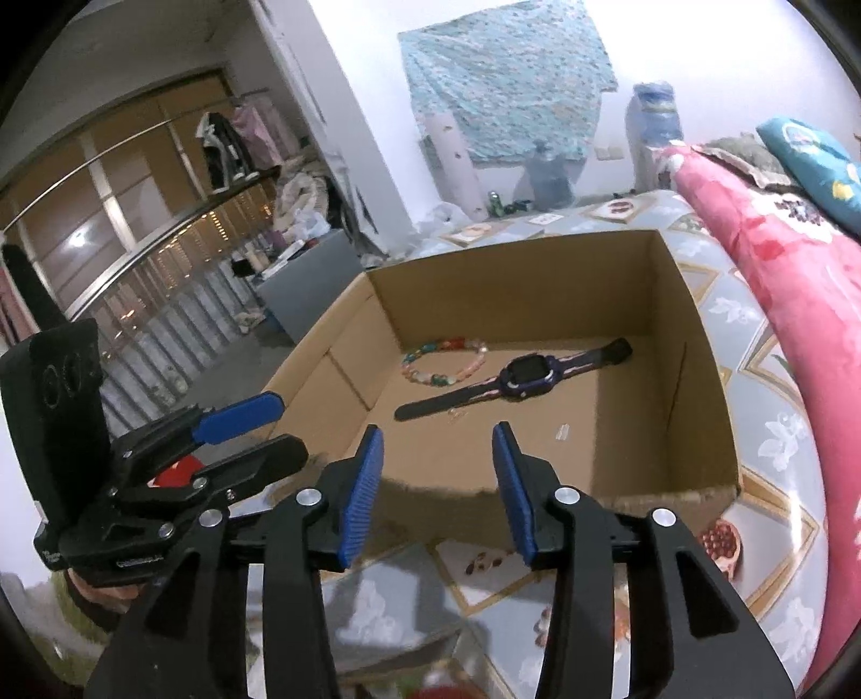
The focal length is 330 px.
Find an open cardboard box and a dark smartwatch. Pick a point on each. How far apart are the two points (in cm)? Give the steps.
Open cardboard box: pixel (675, 332), depth ≈ 18.2 cm
Dark smartwatch: pixel (525, 375), depth ≈ 28.6 cm
Offset in the image plane ≈ 8.9 cm
Depth offset = 28.6 - 18.2 = 10.4 cm
Straight-line distance = √(offset in the image plane² + depth offset²) = √(8.9² + 10.4²) = 13.7 cm
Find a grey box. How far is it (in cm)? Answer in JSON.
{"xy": [312, 280], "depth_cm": 155.9}
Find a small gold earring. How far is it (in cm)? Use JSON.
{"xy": [455, 413], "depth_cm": 30.3}
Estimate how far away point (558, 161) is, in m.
1.716
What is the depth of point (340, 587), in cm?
20.1
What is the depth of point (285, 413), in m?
0.252
